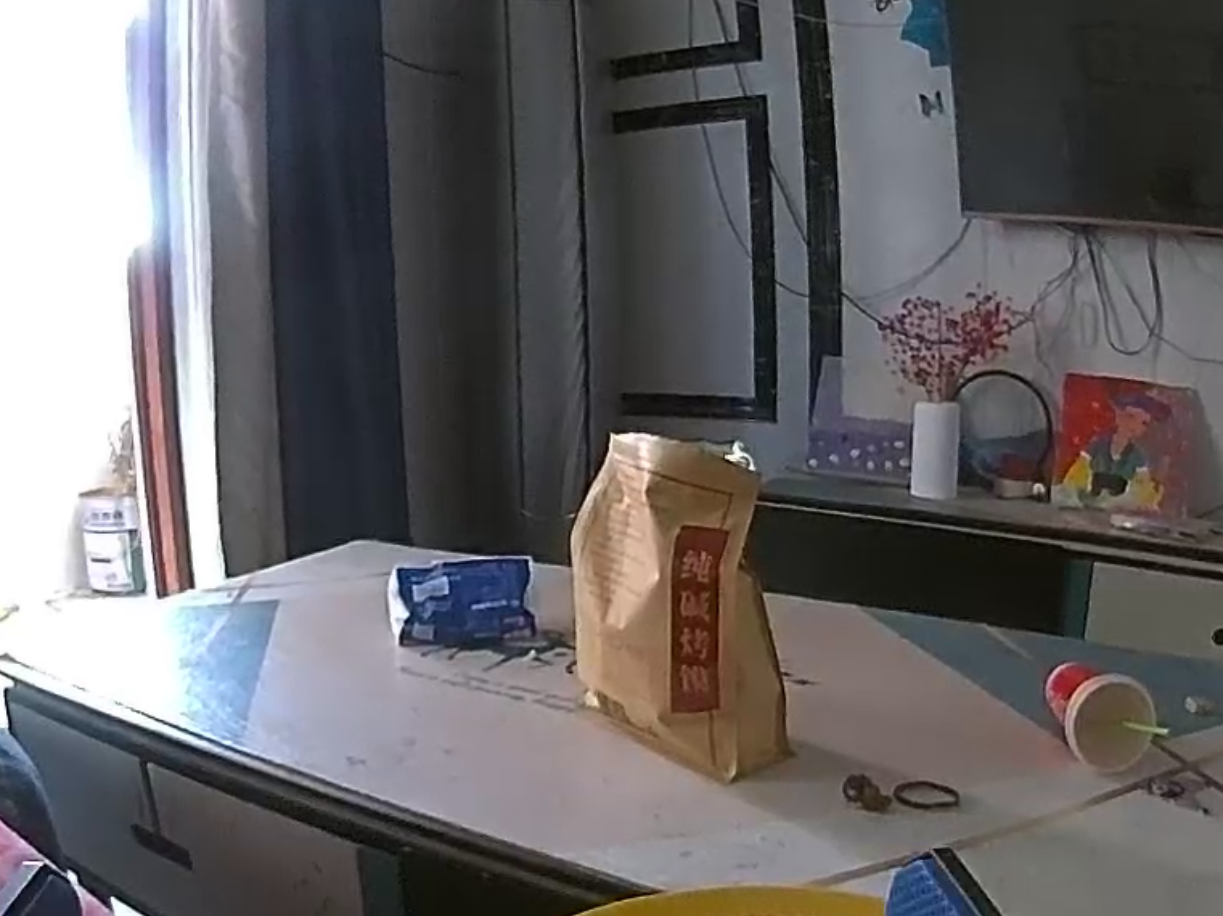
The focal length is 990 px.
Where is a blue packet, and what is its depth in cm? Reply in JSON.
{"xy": [476, 597], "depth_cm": 110.6}
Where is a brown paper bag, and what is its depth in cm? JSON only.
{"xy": [682, 669], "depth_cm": 74.3}
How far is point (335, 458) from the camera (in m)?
2.098
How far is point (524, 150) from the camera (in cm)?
211.3
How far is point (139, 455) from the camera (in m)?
2.116
